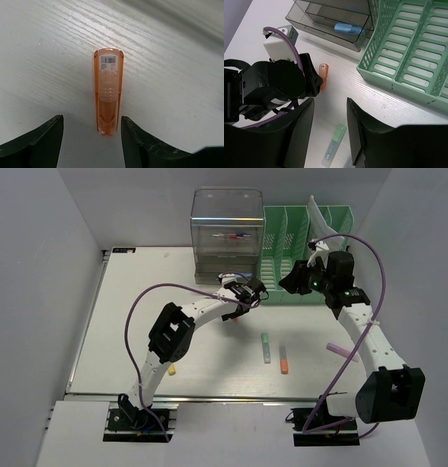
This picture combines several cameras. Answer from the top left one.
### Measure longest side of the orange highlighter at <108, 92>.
8.6 centimetres

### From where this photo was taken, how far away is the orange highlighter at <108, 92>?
16.4 centimetres

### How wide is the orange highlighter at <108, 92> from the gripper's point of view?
2.5 centimetres

